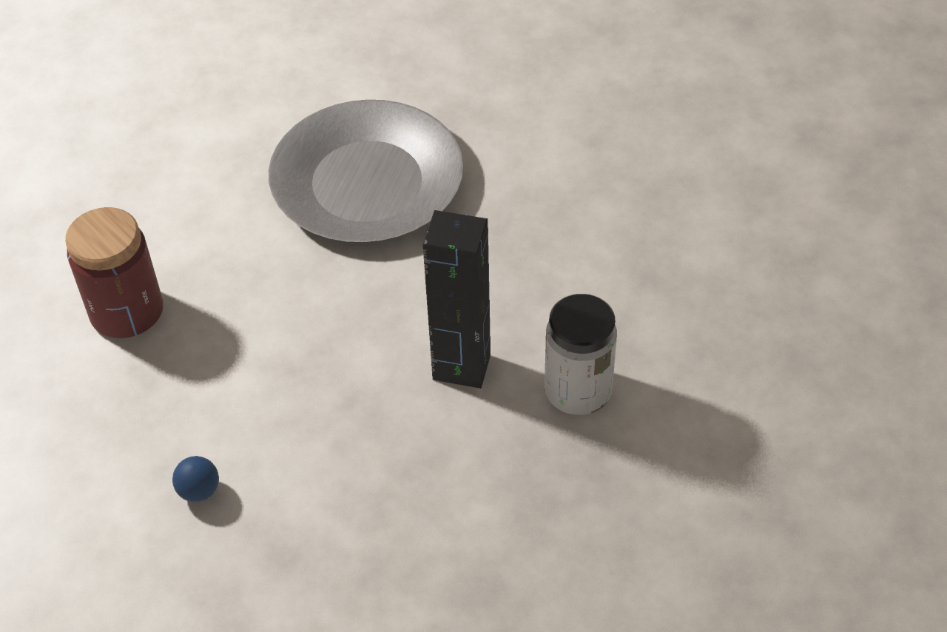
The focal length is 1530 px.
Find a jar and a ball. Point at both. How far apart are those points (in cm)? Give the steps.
Jar: pixel (580, 354), depth ≈ 128.8 cm
Ball: pixel (195, 479), depth ≈ 128.4 cm
Gap across the image ≈ 33.9 cm
Depth gap = 128.8 - 128.4 = 0.4 cm
Straight-line distance = √(gap across the image² + depth gap²) = √(33.9² + 0.4²) = 33.9 cm
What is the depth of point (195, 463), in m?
1.291
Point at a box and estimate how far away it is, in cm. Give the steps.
Position in the image: (458, 297)
Opposite edges: (427, 299), (489, 298)
Size in pixels = √((489 - 427)² + (299 - 298)²) = 62 px
Actual size ≈ 5.4 cm
Distance from the camera = focal length × actual size / size in pixels = 1530 × 5.4 / 62 = 133.3 cm
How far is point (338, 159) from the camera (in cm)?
155.1
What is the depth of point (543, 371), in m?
1.389
